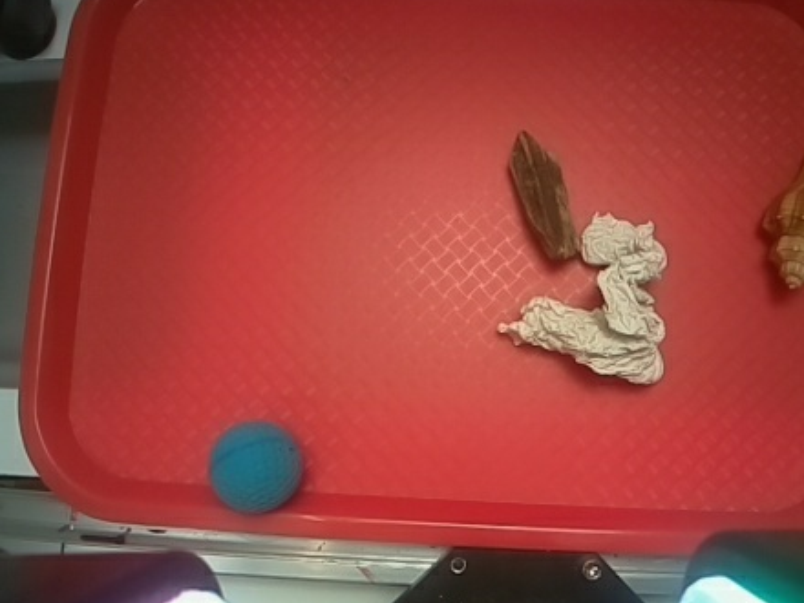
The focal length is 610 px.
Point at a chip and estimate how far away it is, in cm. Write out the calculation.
Position in the image: (541, 196)
Endpoints: (523, 133), (562, 262)
Size in the image = √((562 − 523)² + (262 − 133)²) = 135 px
Physical size ≈ 6.7 cm
Distance from the camera = focal length × physical size ÷ size in the image = 610 × 6.7 ÷ 135 = 30.3 cm
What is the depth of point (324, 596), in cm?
28.9
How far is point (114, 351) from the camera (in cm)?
30.0
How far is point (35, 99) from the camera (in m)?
0.324
